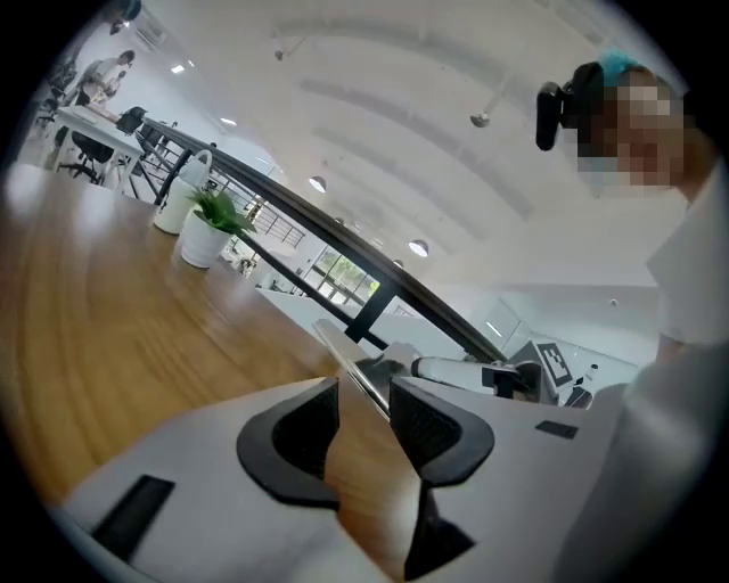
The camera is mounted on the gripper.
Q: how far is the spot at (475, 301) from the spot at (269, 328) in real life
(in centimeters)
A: 385.2
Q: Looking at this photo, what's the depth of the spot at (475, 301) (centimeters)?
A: 325.1
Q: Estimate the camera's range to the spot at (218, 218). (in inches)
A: 10.9
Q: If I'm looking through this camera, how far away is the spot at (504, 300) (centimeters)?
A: 310.6
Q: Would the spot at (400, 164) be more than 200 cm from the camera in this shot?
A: yep
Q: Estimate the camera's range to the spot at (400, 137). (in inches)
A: 107.6
